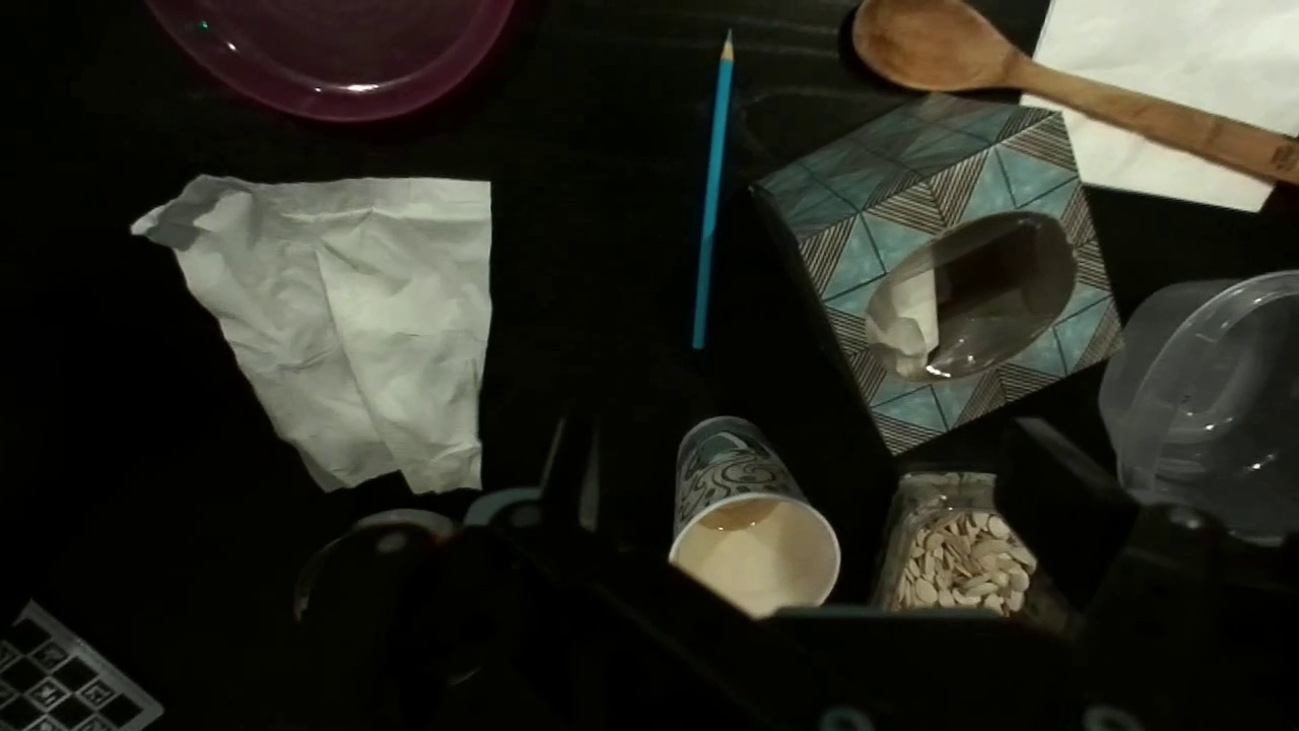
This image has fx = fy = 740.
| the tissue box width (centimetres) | 11.4 |
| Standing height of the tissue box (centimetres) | 13.4 |
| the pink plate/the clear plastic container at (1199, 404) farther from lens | clear plastic container |
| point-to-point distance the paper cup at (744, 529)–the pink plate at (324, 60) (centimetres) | 34.1 |
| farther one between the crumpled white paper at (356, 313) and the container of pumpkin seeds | container of pumpkin seeds |
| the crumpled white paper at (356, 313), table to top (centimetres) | 2.5 |
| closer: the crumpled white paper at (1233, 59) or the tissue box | tissue box |
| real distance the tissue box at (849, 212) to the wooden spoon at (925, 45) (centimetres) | 16.0 |
